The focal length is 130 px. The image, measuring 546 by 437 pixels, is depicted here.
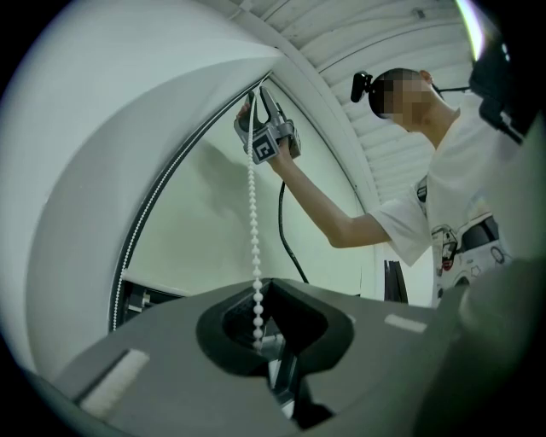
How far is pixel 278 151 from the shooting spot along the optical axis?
245 mm

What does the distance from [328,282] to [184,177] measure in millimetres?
768

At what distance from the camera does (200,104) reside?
1.060 ft

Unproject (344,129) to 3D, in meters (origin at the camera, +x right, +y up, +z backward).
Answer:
(0.763, 0.920, -1.097)

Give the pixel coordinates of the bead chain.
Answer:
(253, 221)

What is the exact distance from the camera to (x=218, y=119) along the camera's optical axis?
0.366 m

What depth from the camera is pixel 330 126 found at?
1055 millimetres

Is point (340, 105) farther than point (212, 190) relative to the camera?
Yes

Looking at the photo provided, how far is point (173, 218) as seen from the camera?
23.6 centimetres

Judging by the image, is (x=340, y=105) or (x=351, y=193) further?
(x=351, y=193)

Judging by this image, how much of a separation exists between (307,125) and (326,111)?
0.901 feet

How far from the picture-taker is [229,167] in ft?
1.176

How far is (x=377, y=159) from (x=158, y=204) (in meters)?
2.227

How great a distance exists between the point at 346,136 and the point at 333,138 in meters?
0.172

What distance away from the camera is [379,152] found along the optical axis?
1.313m

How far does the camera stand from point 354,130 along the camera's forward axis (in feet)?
3.905

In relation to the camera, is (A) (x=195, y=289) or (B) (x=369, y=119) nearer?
(A) (x=195, y=289)

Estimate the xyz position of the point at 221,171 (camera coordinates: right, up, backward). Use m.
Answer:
(-0.141, 0.129, -0.340)

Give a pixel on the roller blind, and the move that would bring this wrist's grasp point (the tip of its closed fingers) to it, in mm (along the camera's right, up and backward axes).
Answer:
(205,230), offset (-162, 23, -170)
